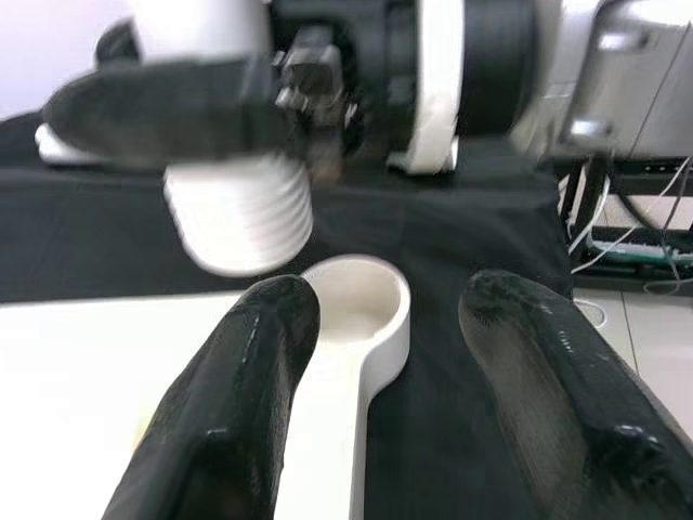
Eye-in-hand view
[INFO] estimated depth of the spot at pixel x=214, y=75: 10.0 cm.
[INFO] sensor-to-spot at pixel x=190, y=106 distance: 10.1 cm.
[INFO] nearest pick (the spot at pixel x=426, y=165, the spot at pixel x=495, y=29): The spot at pixel x=495, y=29.
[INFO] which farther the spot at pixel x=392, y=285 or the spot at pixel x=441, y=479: The spot at pixel x=392, y=285.
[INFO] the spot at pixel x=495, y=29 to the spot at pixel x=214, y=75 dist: 6.8 cm.
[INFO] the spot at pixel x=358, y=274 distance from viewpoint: 24.2 cm.
